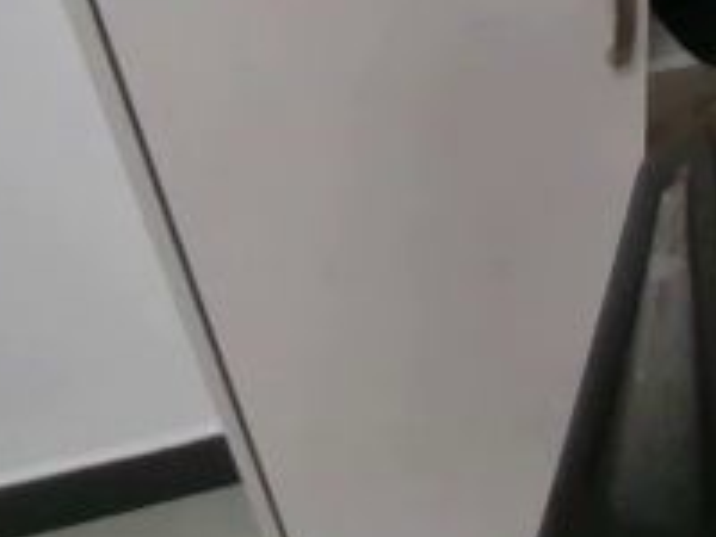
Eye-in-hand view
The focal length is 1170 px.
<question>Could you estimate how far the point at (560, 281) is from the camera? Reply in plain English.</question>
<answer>Maybe 66.5 centimetres.</answer>
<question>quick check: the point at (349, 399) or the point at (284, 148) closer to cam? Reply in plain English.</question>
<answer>Pretty sure it's the point at (284, 148).</answer>
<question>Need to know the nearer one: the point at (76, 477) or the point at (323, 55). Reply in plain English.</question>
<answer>The point at (323, 55) is in front.</answer>
